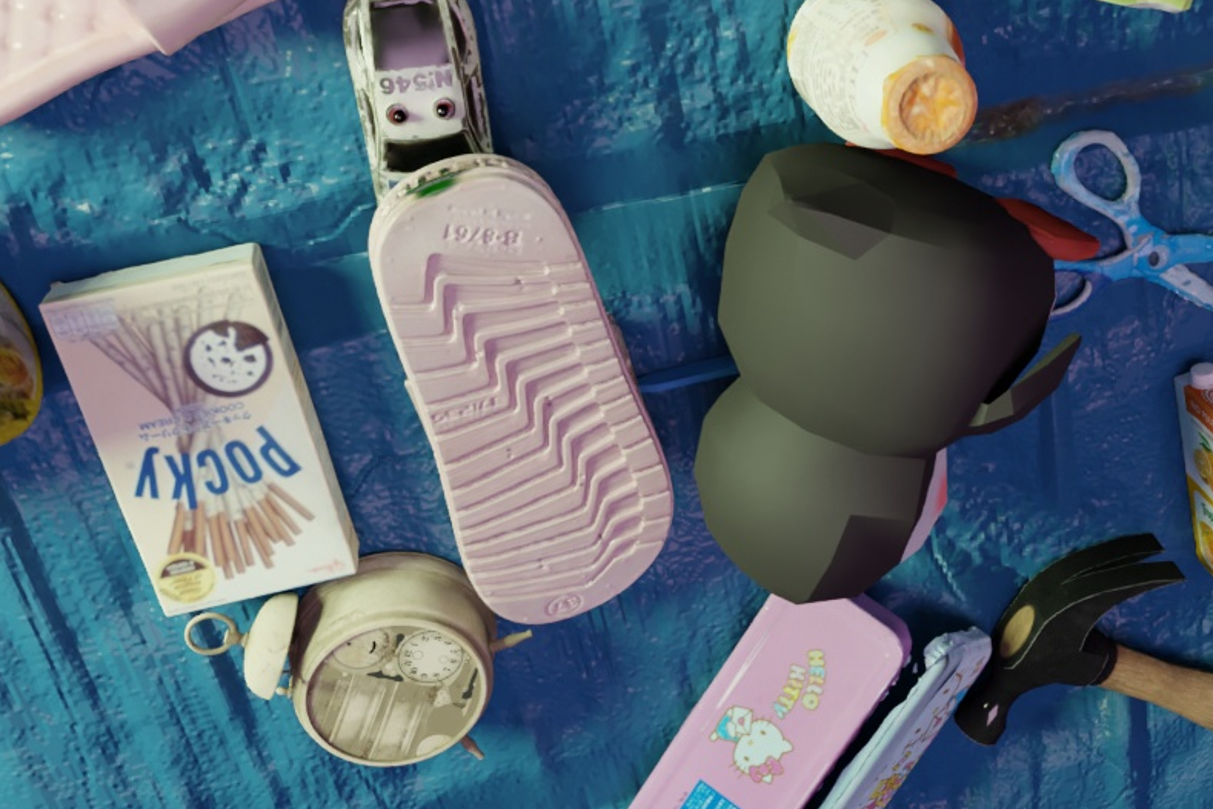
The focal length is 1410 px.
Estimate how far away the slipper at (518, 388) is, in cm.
58.8
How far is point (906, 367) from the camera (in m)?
0.493
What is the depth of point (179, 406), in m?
0.570
